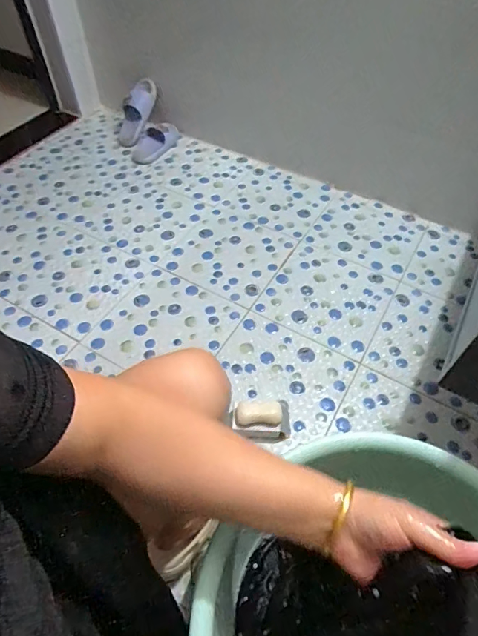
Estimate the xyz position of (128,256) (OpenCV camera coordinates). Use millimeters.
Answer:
(-311, -171, 1184)

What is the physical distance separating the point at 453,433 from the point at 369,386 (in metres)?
0.191

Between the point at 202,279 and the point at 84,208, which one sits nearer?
the point at 202,279

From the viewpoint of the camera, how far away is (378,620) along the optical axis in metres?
0.389

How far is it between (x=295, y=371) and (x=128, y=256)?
577mm

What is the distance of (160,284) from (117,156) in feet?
1.990

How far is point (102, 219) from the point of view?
1.286 m

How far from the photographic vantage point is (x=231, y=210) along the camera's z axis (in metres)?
1.325

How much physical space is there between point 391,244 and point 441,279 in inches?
6.82

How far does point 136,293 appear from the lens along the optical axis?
1099mm

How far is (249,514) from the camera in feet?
1.064

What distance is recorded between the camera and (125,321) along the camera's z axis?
1.049 m

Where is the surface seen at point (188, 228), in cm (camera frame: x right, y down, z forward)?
(-15.0, -26.8, 126.7)

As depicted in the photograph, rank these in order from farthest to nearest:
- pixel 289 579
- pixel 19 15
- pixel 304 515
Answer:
pixel 19 15, pixel 289 579, pixel 304 515

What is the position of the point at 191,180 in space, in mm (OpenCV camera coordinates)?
(-159, -465, 1428)

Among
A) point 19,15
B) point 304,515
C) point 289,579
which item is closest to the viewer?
point 304,515

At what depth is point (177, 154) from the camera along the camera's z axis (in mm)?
1501

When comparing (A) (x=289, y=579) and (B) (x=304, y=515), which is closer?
(B) (x=304, y=515)

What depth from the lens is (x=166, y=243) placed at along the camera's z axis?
1.217m

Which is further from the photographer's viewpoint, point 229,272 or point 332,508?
point 229,272

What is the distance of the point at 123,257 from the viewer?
118.1 centimetres

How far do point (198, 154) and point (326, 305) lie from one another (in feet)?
2.622

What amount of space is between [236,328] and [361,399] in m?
0.331
